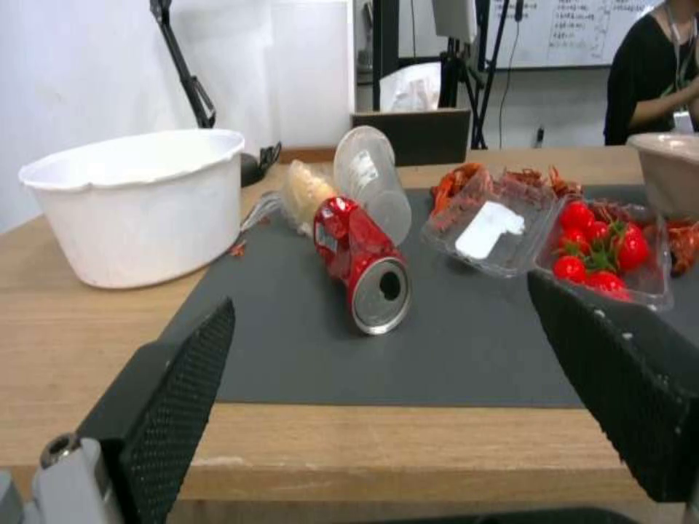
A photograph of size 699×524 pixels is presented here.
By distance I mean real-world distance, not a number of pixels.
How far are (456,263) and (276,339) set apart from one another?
0.659 ft

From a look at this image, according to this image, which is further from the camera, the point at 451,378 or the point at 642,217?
the point at 642,217

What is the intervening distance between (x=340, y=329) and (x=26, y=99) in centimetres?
91.1

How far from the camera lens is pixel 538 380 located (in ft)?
0.799

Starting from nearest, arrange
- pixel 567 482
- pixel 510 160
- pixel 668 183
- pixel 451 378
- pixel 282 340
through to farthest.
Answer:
pixel 567 482
pixel 451 378
pixel 282 340
pixel 668 183
pixel 510 160

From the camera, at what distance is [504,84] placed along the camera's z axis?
2.608 meters

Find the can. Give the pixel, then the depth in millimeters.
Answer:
(362,265), 273 millimeters

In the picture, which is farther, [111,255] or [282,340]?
[111,255]

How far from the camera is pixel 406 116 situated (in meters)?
0.671

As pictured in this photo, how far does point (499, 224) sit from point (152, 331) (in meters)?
0.371

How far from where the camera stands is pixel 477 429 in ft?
0.710

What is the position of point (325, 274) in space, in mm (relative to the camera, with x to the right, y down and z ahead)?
(-24, 7, 376)

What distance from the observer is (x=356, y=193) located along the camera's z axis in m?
0.420

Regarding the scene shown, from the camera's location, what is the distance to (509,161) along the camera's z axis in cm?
71.7

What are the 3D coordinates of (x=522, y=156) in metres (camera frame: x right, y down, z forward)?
(0.361, -0.168, 0.729)

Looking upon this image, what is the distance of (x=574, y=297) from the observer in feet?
0.306

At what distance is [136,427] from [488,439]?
196 millimetres

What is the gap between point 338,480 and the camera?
0.664ft
